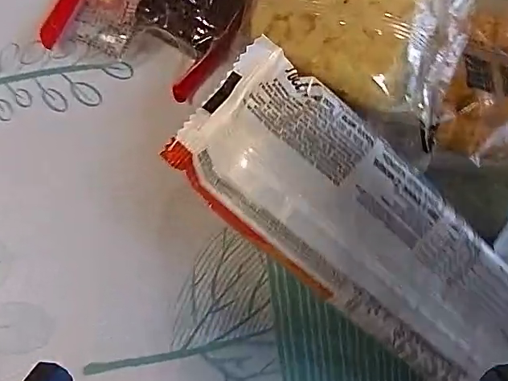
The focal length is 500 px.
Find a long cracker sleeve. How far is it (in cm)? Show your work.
Position in the image: (354, 217)
Edge pixels: (315, 288), (415, 168)
Span in the image = √((415 - 315)² + (288 - 168)²) = 156 px
Actual span ≈ 5.8 cm
Distance from the camera = focal length × actual span / span in the image = 500 × 5.8 / 156 = 18.6 cm
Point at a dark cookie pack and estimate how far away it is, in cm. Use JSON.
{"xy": [161, 0], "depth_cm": 19.3}
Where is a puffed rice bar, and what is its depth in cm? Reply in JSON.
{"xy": [354, 32], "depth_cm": 17.7}
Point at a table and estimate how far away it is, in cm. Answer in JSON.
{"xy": [17, 185], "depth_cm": 19.6}
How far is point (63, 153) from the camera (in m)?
0.201
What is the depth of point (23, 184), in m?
0.197
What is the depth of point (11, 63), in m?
0.196
